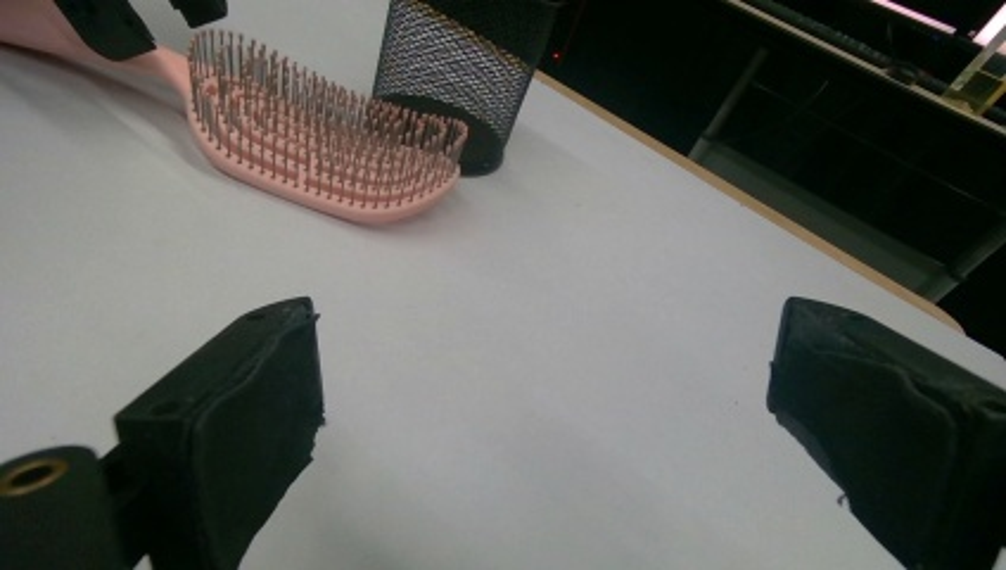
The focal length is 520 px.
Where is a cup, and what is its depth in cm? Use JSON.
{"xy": [468, 72], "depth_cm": 25.5}
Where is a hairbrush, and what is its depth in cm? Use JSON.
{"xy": [321, 143], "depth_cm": 22.3}
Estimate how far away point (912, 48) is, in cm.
124.0
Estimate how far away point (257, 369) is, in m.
0.068
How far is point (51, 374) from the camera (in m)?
0.133
